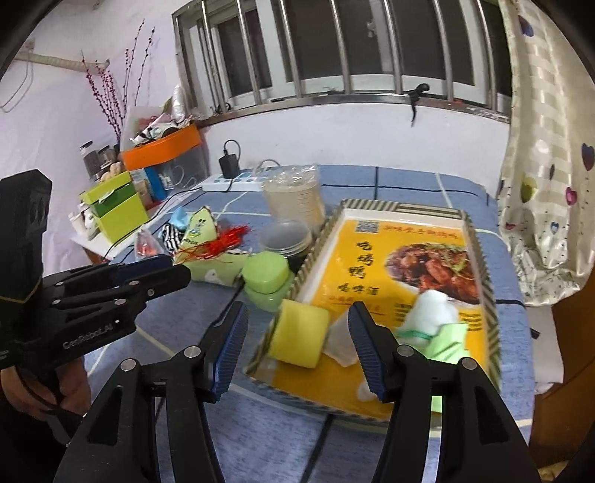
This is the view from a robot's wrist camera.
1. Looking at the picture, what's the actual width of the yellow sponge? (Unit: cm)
4.7
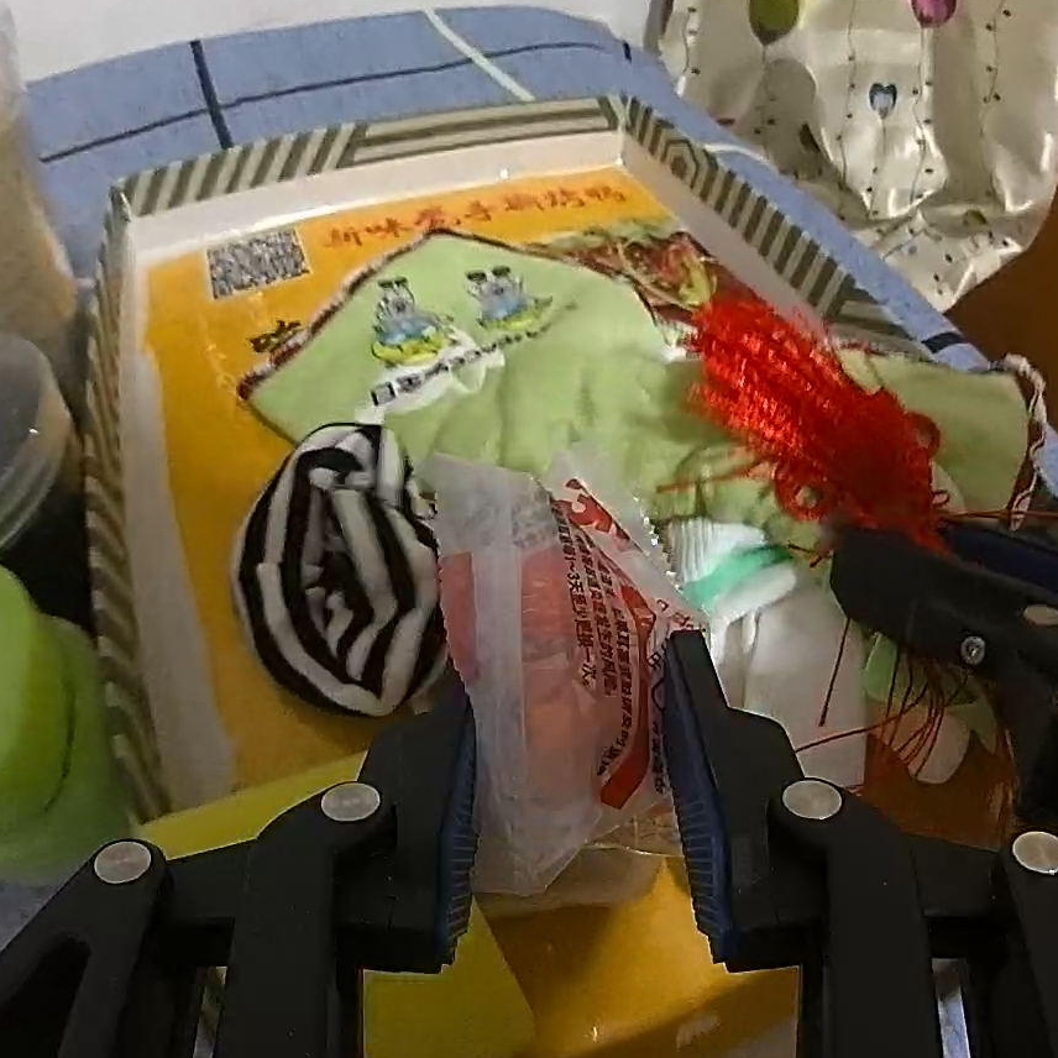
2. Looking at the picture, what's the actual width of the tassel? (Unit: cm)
2.9
